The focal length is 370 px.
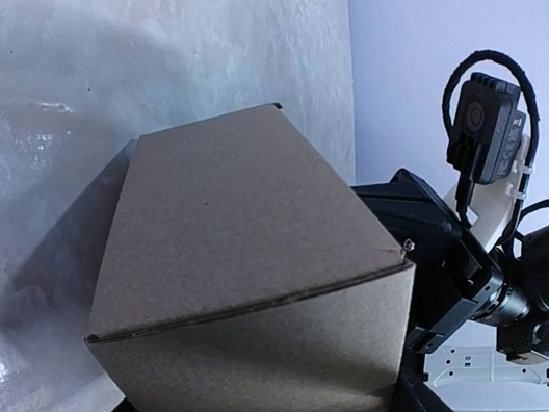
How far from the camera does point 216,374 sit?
0.066 metres

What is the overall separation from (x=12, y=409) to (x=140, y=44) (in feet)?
0.522

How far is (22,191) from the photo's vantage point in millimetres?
102

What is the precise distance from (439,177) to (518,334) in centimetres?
48.7

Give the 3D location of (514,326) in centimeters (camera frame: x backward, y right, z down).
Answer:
(-23.5, 18.8, 9.4)

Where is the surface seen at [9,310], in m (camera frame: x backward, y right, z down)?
(-0.095, -0.087, 0.034)

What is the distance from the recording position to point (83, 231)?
0.419ft

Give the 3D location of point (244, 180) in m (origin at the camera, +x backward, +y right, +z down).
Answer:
(-0.097, -0.008, -0.007)

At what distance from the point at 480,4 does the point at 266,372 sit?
821mm

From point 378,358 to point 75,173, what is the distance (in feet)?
0.387

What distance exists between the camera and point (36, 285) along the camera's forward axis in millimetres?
107

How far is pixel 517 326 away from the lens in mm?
233

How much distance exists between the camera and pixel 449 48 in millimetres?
640

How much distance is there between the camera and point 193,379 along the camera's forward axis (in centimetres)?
6.5

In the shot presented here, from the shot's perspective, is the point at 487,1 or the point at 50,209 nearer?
the point at 50,209

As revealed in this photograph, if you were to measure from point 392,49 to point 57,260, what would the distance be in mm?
738

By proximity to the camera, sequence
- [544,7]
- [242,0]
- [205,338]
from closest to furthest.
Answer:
[205,338]
[242,0]
[544,7]

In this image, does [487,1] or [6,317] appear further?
[487,1]

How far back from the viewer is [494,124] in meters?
0.149

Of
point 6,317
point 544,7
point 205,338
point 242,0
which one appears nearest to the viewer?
point 205,338

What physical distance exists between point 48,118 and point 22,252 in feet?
0.155

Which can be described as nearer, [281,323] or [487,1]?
[281,323]

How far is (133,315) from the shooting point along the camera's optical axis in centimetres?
6.1
